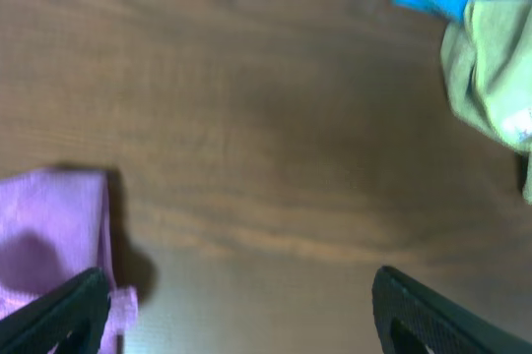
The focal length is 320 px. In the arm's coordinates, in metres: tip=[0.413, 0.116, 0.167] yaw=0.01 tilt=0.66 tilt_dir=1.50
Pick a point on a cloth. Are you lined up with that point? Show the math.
Cloth: pixel (16, 235)
Going straight down, the gripper lands at: (222, 266)
Error right in the image ≈ -0.163 m
Error up in the image ≈ 0.023 m
Image right, in the arm's axes = (cos(yaw), sin(yaw)) = (cos(0.01), sin(0.01)) = (1.000, 0.010)
Image up, in the arm's axes = (-sin(yaw), cos(yaw)) = (-0.010, 1.000)
Move = error right × image right + error up × image up = -0.163 × (1.000, 0.010) + 0.023 × (-0.010, 1.000) = (-0.163, 0.021) m
Target = tip + move = (0.413, 0.116) + (-0.163, 0.021) = (0.250, 0.137) m
Distance to move = √((-0.163)² + 0.021²) = 0.164 m
Lined up (within 0.02 m)? 0.164 ≥ 0.02, so no
